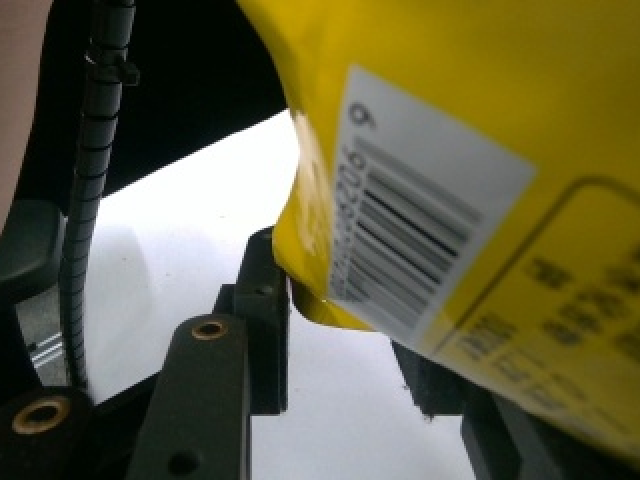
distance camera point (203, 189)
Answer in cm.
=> 36 cm
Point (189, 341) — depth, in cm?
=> 7 cm
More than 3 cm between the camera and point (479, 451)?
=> Yes
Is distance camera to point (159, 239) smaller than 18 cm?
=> No
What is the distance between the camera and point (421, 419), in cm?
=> 20 cm
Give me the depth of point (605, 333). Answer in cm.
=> 4 cm
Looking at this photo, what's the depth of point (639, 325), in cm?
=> 5 cm
